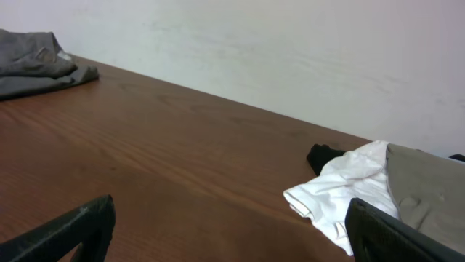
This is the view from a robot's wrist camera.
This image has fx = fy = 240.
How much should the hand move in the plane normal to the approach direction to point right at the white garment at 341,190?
16.3 cm to the right, then 15.4 cm down
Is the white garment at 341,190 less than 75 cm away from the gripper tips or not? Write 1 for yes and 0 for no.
1
